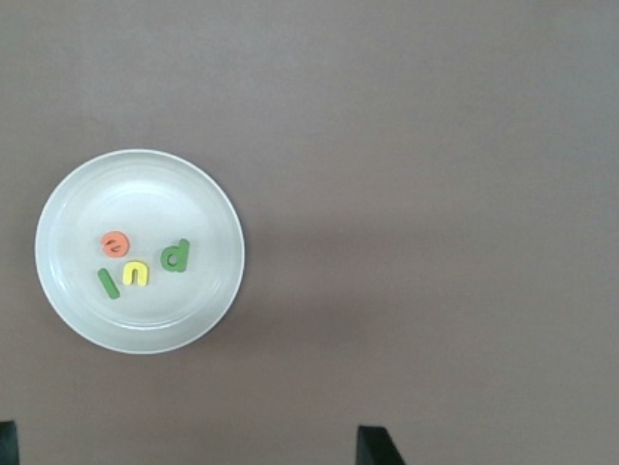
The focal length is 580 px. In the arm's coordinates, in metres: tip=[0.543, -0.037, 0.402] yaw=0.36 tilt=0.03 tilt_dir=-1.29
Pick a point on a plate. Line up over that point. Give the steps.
Plate: at (139, 234)
Going straight down, the gripper lands at: (216, 232)
Offset right in the picture ≈ -0.074 m
Offset up in the picture ≈ -0.002 m
Picture right, in the arm's axes = (cos(yaw), sin(yaw)) = (cos(0.36), sin(0.36)) = (0.936, 0.352)
Picture up, in the arm's axes = (-sin(yaw), cos(yaw)) = (-0.352, 0.936)
Move = offset right × picture right + offset up × picture up = -0.074 × (0.936, 0.352) + (-0.002) × (-0.352, 0.936) = (-0.069, -0.028) m
Goal = tip + move = (0.543, -0.037) + (-0.069, -0.028) = (0.474, -0.065) m
Length of the move = √((-0.069)² + (-0.028)²) = 0.074 m
Lined up already (within 0.02 m)? 0.074 ≥ 0.02, so no
